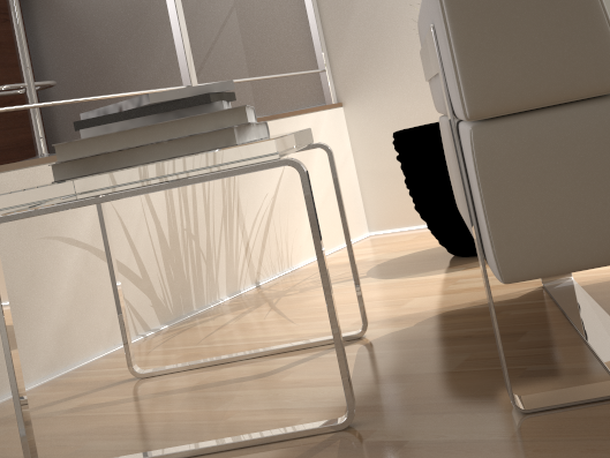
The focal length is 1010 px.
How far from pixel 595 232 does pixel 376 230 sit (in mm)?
2245

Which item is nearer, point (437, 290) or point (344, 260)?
point (437, 290)

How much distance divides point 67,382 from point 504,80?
4.17 feet

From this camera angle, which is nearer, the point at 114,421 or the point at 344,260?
the point at 114,421

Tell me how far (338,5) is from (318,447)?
2.18 meters

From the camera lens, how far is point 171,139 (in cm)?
145

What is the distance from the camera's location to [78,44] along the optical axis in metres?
3.88

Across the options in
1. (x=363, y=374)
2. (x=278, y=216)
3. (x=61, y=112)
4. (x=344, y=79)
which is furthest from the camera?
(x=61, y=112)

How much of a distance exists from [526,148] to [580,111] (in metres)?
0.07

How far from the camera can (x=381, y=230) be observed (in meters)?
3.37

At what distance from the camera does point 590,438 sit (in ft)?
3.90

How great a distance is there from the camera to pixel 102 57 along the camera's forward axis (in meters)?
3.83

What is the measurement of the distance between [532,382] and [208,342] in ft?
2.99

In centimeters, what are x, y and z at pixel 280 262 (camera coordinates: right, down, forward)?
(-7, 9, 293)

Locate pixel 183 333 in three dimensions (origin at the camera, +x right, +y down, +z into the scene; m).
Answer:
(-0.27, 0.23, 2.34)

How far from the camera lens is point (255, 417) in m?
1.56

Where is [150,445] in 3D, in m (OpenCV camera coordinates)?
(-0.22, 0.31, 1.52)

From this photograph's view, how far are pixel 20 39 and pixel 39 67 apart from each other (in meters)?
0.70

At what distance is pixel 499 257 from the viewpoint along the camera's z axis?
45.5 inches

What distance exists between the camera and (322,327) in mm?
2098

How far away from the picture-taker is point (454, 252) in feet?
8.45

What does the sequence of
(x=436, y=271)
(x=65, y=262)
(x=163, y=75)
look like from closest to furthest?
(x=65, y=262) → (x=436, y=271) → (x=163, y=75)

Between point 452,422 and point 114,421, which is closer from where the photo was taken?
point 452,422
